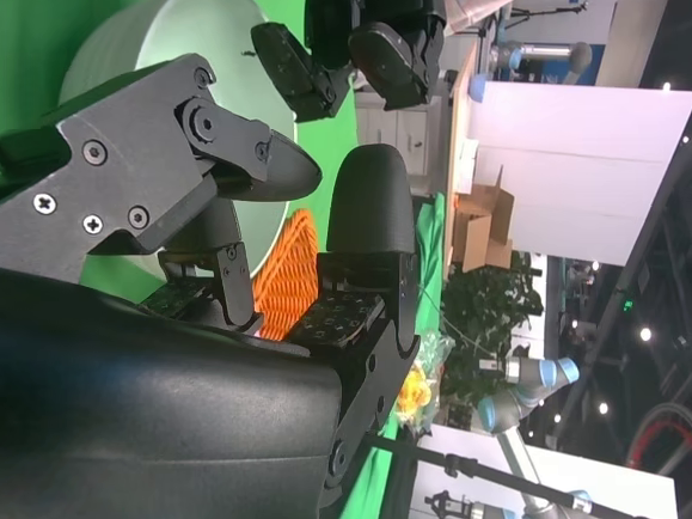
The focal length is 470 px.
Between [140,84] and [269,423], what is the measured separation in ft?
0.25

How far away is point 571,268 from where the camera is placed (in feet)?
15.54

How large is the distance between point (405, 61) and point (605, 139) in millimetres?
2086

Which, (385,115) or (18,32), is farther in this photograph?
(385,115)

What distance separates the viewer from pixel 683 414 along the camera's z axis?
355.3cm

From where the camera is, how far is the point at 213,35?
0.32 meters

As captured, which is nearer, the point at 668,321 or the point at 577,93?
the point at 577,93

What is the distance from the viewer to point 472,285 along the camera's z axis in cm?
390.1

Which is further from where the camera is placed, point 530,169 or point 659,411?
point 659,411

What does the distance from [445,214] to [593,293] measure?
344.8cm

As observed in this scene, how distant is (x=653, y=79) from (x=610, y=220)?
249.1 centimetres

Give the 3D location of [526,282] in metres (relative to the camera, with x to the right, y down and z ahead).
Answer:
(1.525, 0.197, 3.886)

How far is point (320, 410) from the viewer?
4.02 inches

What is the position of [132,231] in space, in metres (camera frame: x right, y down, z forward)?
(-0.045, -0.006, 0.099)

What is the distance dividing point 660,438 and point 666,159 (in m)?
3.20

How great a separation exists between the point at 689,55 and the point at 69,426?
16.132 ft

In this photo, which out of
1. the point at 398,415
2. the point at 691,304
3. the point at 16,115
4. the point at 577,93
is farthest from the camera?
the point at 691,304

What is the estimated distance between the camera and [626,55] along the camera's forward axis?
386.5cm

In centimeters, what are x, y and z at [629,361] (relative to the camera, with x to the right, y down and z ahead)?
(288.2, 104.1, 462.5)

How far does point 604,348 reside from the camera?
466.6cm

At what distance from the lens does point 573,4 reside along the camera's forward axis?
316.3 cm

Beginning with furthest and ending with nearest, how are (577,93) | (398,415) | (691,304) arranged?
(691,304) → (577,93) → (398,415)

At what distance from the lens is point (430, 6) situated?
29.0 centimetres
